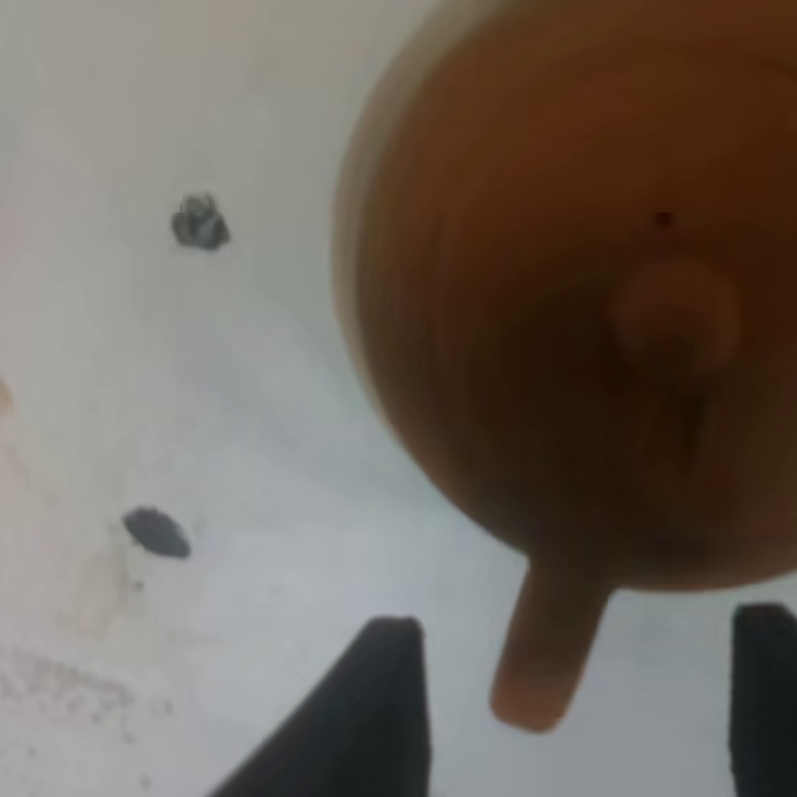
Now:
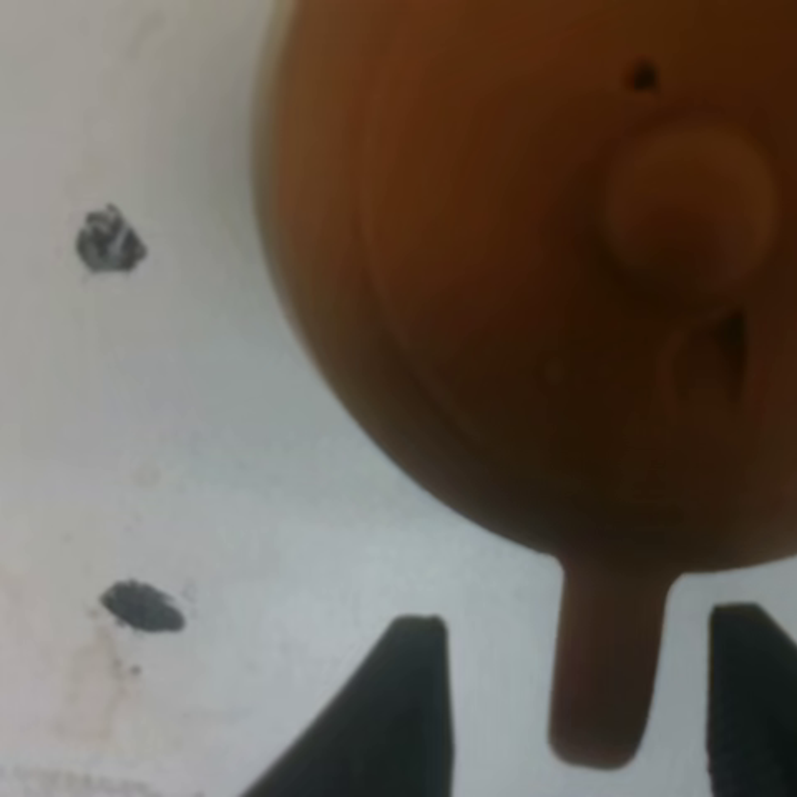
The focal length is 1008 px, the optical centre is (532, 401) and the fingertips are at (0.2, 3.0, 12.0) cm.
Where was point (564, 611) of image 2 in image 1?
[526, 596]
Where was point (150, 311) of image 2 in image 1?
[222, 287]
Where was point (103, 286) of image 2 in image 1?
[188, 258]
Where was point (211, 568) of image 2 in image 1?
[223, 510]
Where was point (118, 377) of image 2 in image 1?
[183, 335]
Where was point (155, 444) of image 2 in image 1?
[199, 396]
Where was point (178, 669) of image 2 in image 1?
[175, 591]
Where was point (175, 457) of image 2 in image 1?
[213, 409]
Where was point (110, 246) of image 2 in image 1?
[200, 227]
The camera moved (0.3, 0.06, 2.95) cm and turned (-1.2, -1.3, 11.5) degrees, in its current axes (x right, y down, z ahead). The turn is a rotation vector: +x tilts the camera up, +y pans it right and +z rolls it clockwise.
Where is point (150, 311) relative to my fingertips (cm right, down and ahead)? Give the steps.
Same point in image 1: (222, 287)
Lens distortion: small
Without the rotation = (222, 287) rotated by (1.2, 1.3, -11.5) degrees = (228, 328)
Disparity in x = 228 - 150 = 78 px
Pixels from centre = 228 - 532 = -304 px
Depth = (focal length × move right - pixels from centre × move ahead) / disparity = (1008 × 0.3 - (-304) × 2.95) / 78 = (302.4 - (-896.8)) / 78 = 1199.2 / 78 = 15.4 cm
Right of the camera = (x - centre x) × depth / focal length = (150 - 532) × 15.4 / 1008 = -5.8 cm
Down from the camera = (y - centre y) × depth / focal length = (311 - 401) × 15.4 / 1008 = -1.4 cm
Offset = (right, down, depth) - fingertips = (-5.8, -1.4, 15.4) - (0.2, 3.0, 12.0) = (-6.0, -4.4, 3.4) cm
If I closed now, would that point be between the fingertips? no
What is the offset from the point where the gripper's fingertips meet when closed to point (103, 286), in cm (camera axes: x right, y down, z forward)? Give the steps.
Same point in image 1: (188, 258)
Lens distortion: small
Without the rotation = (188, 258) rotated by (1.2, 1.3, -11.5) degrees = (189, 307)
Disparity in x = 189 - 103 = 86 px
Pixels from centre = 189 - 532 = -343 px
Depth = (focal length × move right - pixels from centre × move ahead) / disparity = (1008 × 0.3 - (-343) × 2.95) / 86 = (302.4 - (-1011.85)) / 86 = 1314.25 / 86 = 15.3 cm
Right of the camera = (x - centre x) × depth / focal length = (103 - 532) × 15.3 / 1008 = -6.5 cm
Down from the camera = (y - centre y) × depth / focal length = (286 - 401) × 15.3 / 1008 = -1.7 cm
Offset = (right, down, depth) - fingertips = (-6.5, -1.7, 15.3) - (0.2, 3.0, 12.0) = (-6.7, -4.7, 3.3) cm
If I closed now, would that point be between the fingertips? no
